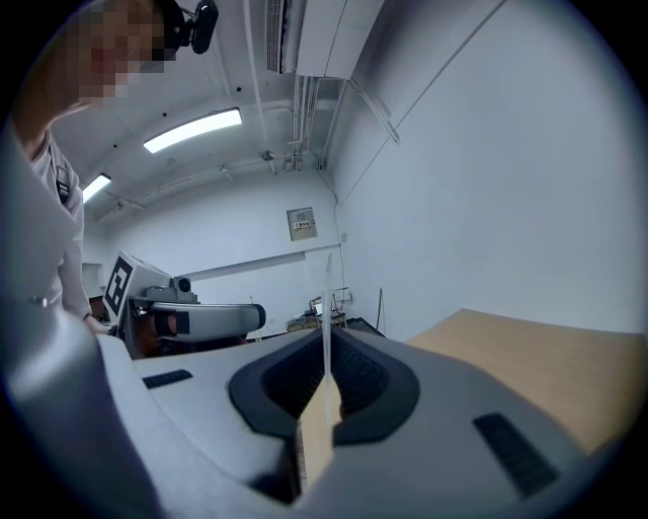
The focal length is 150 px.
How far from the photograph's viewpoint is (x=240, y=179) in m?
2.454

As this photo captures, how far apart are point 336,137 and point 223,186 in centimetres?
217.9

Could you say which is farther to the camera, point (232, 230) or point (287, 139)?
point (232, 230)

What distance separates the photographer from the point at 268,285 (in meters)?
2.533

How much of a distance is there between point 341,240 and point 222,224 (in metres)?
2.150

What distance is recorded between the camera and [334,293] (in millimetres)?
2638

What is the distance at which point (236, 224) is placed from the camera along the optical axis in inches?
95.17

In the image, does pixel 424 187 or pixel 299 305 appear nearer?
pixel 424 187

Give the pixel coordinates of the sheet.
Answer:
(326,295)

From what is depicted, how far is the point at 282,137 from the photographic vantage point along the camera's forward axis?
203.0 centimetres

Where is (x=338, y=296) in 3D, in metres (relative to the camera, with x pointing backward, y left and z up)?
(-2.647, -0.210, -0.716)

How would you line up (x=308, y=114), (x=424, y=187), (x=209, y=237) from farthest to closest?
(x=209, y=237), (x=308, y=114), (x=424, y=187)

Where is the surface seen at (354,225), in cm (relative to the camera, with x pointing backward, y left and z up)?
(-209.4, -39.2, 42.6)

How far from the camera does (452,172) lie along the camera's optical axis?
64.1 cm

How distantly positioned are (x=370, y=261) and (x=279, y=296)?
1649 mm

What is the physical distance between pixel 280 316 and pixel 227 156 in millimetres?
2899

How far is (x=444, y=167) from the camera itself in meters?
0.673

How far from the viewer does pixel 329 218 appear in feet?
8.733
